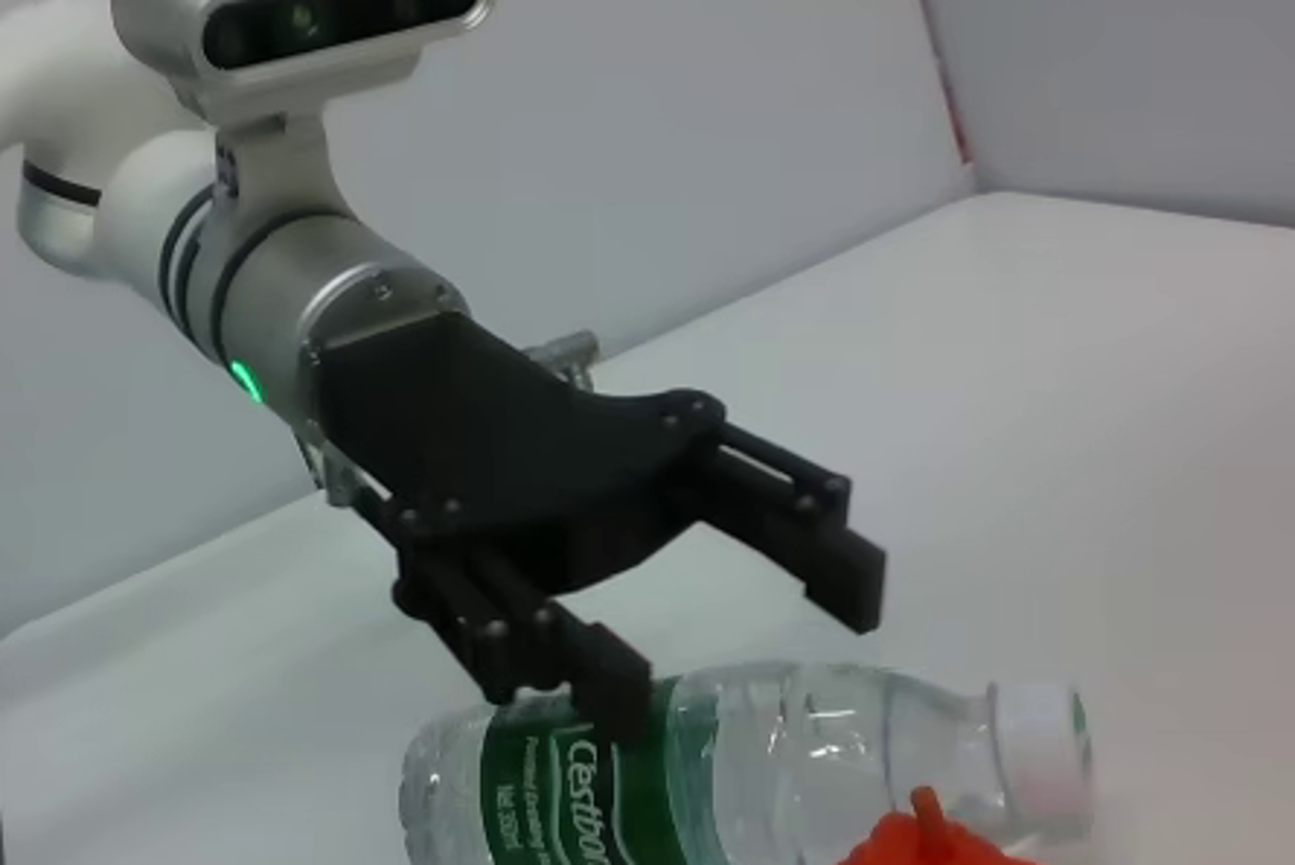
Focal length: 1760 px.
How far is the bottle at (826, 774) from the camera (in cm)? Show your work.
True size ≈ 17.7 cm
Edge pixels: (403, 821), (1089, 745)
Apparent size = √((1089 - 403)² + (821 - 745)²) = 690 px
Depth = focal length × true size / apparent size = 1760 × 17.7 / 690 = 45.1 cm
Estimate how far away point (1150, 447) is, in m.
0.62
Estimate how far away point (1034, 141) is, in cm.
91.0
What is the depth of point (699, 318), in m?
0.96
